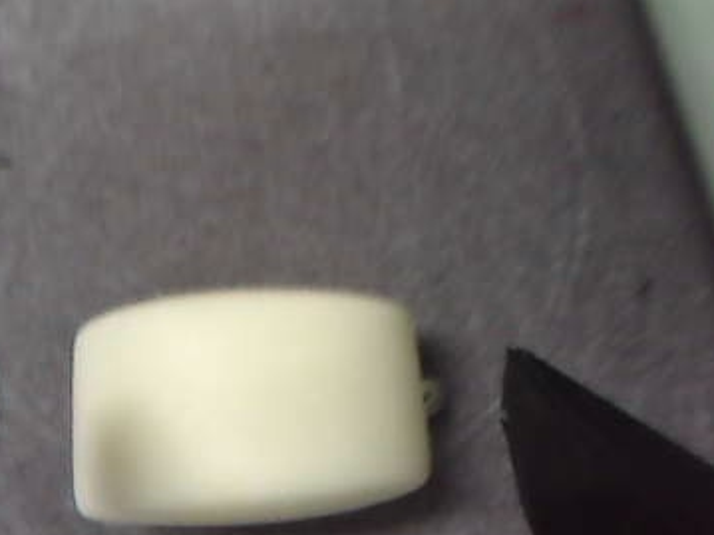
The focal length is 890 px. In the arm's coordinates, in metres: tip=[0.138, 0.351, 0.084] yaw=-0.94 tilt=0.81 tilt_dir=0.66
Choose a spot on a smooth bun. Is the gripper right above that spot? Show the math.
Smooth bun: at (249, 406)
Spot straight below the gripper: (256, 411)
Error right in the image ≈ -0.001 m
Error up in the image ≈ 0.001 m
Image right, in the arm's axes = (cos(yaw), sin(yaw)) = (cos(-0.94), sin(-0.94)) = (0.590, -0.808)
Image up, in the arm's axes = (-sin(yaw), cos(yaw)) = (0.808, 0.590)
Move = error right · image right + error up · image up = -0.001 · (0.590, -0.808) + 0.001 · (0.808, 0.590) = (0.000, 0.001) m
Goal = tip + move = (0.138, 0.351) + (0.000, 0.001) = (0.138, 0.352) m
Length of the move = √(0.000² + 0.001²) = 0.001 m
Lined up (within 0.02 m)? 0.001 < 0.02, so yes
